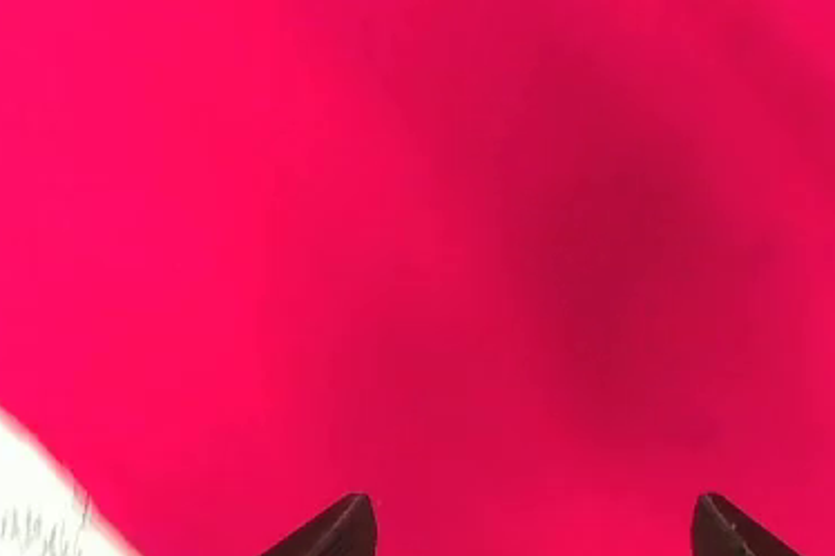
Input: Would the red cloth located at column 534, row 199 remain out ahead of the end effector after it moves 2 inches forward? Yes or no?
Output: Yes.
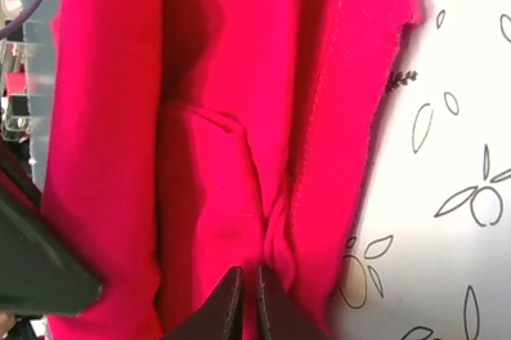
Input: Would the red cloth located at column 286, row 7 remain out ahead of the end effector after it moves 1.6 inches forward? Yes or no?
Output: No.
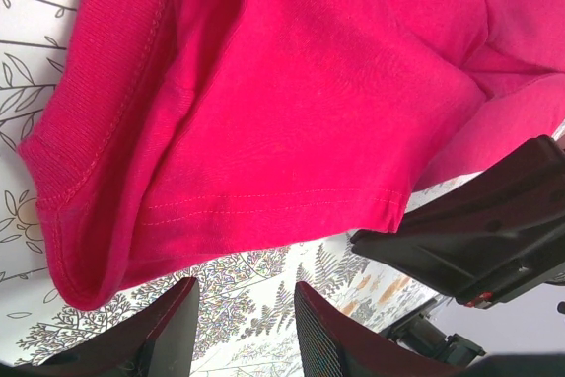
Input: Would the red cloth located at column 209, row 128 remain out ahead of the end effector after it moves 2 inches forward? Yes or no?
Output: No.
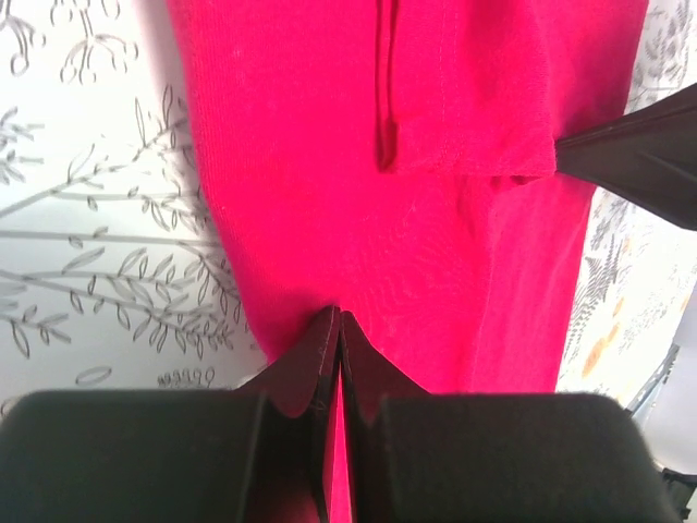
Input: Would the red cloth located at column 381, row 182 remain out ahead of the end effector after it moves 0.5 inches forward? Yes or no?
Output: Yes.
